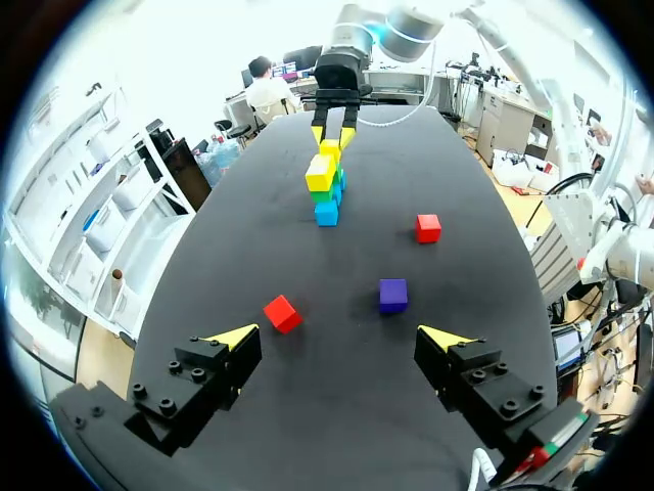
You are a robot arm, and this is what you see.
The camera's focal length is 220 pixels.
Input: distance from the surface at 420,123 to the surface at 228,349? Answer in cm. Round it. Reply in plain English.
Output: A straight line from the surface at 420,123 to the surface at 228,349 would be 75 centimetres long.
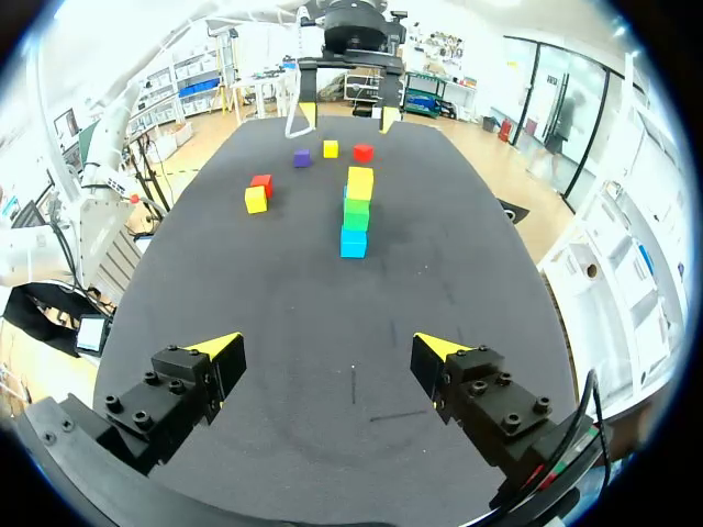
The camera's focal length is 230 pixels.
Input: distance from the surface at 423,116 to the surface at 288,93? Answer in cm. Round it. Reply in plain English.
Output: A straight line from the surface at 423,116 to the surface at 288,93 would be 223 centimetres long.
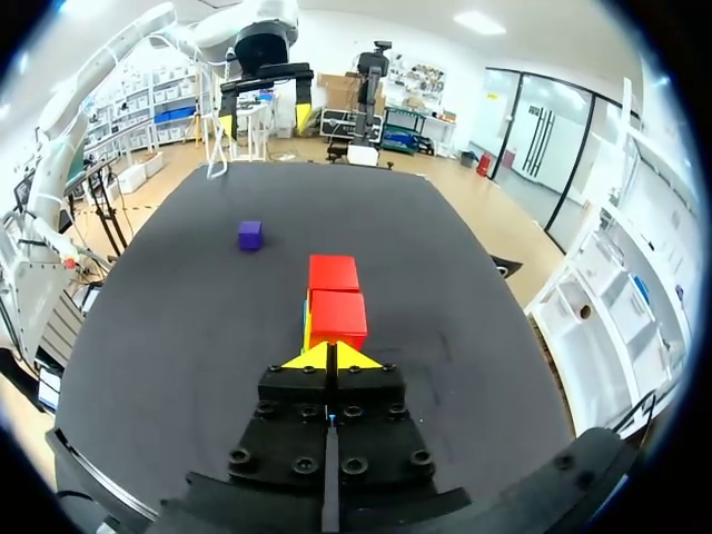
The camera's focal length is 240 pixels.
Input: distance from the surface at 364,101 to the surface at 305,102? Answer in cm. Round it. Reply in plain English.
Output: A straight line from the surface at 364,101 to the surface at 305,102 would be 228 centimetres long.
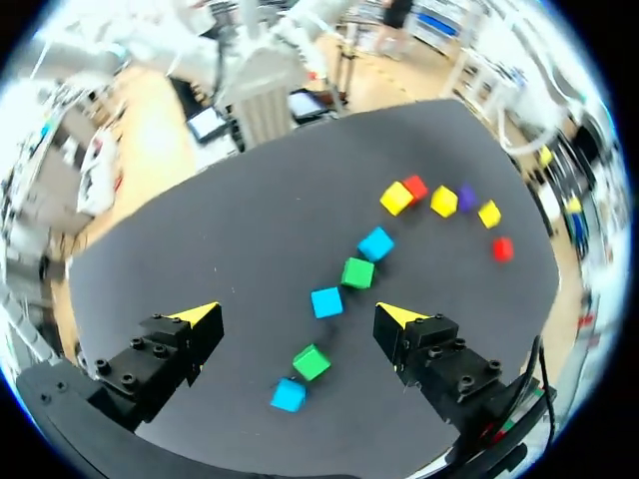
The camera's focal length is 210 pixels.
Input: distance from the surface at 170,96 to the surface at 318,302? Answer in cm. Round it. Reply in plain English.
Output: A straight line from the surface at 170,96 to the surface at 318,302 would be 247 centimetres long.
